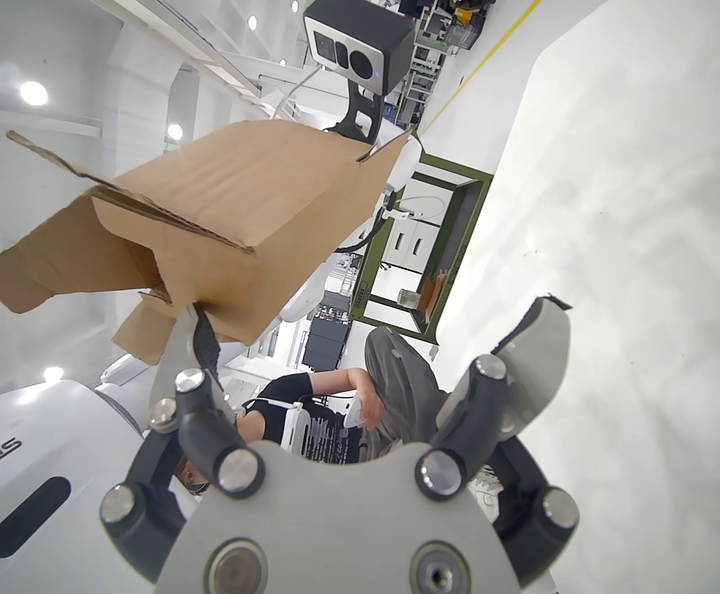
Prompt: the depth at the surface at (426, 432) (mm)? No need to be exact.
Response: 560

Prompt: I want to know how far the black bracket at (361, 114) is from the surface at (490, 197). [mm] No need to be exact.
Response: 386

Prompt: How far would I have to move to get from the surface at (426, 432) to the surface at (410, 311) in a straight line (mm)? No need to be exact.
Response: 667

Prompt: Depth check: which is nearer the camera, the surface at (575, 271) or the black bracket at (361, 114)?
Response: black bracket at (361, 114)

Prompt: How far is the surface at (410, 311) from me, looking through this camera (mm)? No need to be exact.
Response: 1187

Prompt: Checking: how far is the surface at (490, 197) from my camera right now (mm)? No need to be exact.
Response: 508

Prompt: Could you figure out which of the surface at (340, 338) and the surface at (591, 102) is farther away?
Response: surface at (340, 338)

